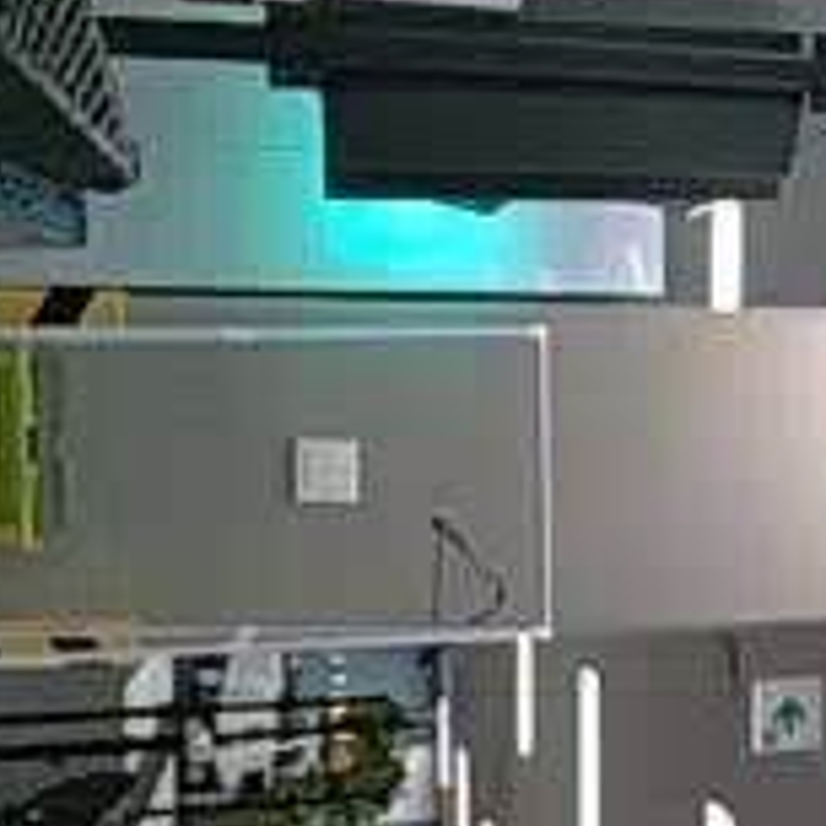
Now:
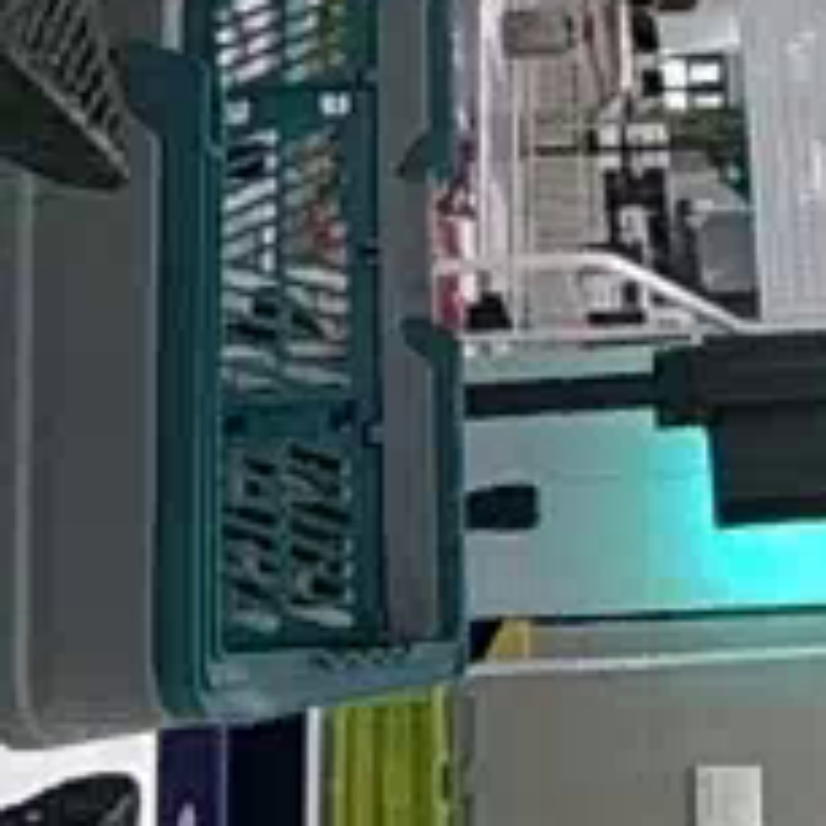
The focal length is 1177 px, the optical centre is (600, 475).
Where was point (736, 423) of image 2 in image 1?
[351, 89]
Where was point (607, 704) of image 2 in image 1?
[207, 376]
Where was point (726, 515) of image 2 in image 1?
[337, 186]
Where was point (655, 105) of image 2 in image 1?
out of view
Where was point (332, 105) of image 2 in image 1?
out of view
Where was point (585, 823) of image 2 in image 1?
[183, 491]
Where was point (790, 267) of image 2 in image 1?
out of view
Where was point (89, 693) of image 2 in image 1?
out of view
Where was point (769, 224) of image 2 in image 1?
out of view
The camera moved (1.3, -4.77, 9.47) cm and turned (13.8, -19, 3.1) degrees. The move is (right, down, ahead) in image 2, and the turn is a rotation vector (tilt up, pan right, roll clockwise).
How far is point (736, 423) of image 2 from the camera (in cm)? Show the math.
Match in image 1: (351, 89)
Lens distortion: small
With the camera's turn undone = (351, 89) rotated by (-13.8, 19, -3.1) degrees = (738, 394)
Parallax in y = 394 - 423 = -29 px
Pixels from centre = 394 - 475 = -81 px
Depth = (focal length * move down - pixels from centre * move ahead) / parallax = (1177 * (-4.77) - (-81) * 9.47) / (-29) = (-5614.29 - (-767.07)) / (-29) = -4847.22 / (-29) = 167.1 cm
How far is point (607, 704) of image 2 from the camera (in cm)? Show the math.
Match in image 1: (207, 376)
Lens distortion: small
With the camera's turn undone = (207, 376) rotated by (-13.8, 19, -3.1) degrees = (614, 672)
Parallax in y = 672 - 704 = -32 px
Pixels from centre = 672 - 475 = 197 px
Depth = (focal length * move down - pixels from centre * move ahead) / parallax = (1177 * (-4.77) - 197 * 9.47) / (-32) = (-5614.29 - 1865.59) / (-32) = -7479.88 / (-32) = 233.7 cm
